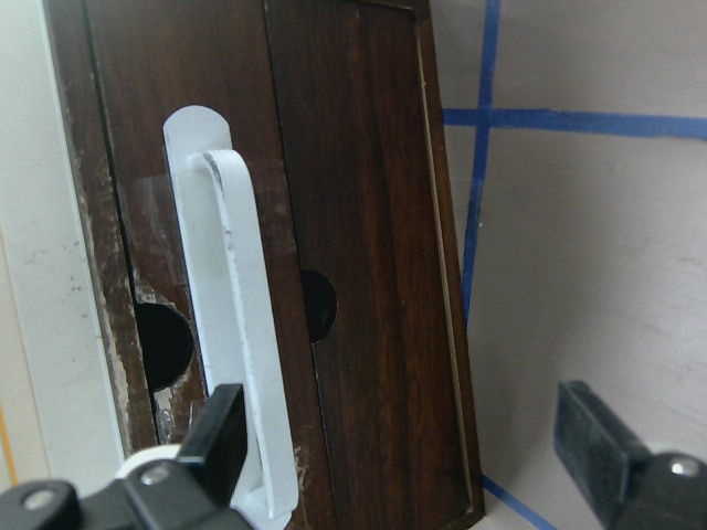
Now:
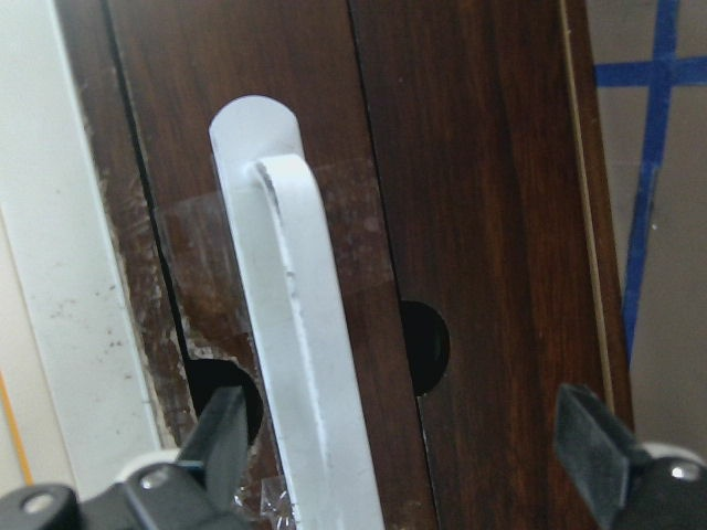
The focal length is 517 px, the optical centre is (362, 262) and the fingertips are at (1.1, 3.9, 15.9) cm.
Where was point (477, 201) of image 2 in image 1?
[358, 199]
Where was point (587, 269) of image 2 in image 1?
[436, 256]
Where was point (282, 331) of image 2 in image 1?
[212, 284]
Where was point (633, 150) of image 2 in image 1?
[466, 170]
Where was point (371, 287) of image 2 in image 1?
[279, 257]
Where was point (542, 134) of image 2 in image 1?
[406, 154]
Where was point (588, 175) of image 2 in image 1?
[437, 187]
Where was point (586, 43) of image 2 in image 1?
[436, 93]
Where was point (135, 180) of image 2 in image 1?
[103, 160]
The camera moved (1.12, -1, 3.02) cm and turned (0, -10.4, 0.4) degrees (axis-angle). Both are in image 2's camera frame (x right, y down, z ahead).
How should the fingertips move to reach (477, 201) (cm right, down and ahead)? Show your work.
In image 1: (358, 199)
Lens distortion: too large to triangulate
Depth ≈ 21.0 cm
Right of the camera = (x - centre x) * depth / focal length = (477 - 362) * 21.0 / 517 = 4.7 cm
Down from the camera = (y - centre y) * depth / focal length = (201 - 262) * 21.0 / 517 = -2.5 cm
Offset = (right, down, depth) - fingertips = (4.7, -2.5, 21.0) - (1.1, 3.9, 15.9) = (3.6, -6.4, 5.1) cm
Is that point where the fingertips would close? no
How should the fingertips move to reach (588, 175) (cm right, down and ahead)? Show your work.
In image 1: (437, 187)
Lens distortion: too large to triangulate
Depth ≈ 23.0 cm
Right of the camera = (x - centre x) * depth / focal length = (588 - 362) * 23.0 / 517 = 10.1 cm
Down from the camera = (y - centre y) * depth / focal length = (175 - 262) * 23.0 / 517 = -3.9 cm
Offset = (right, down, depth) - fingertips = (10.1, -3.9, 23.0) - (1.1, 3.9, 15.9) = (9.0, -7.8, 7.1) cm
Is that point where the fingertips would close? no
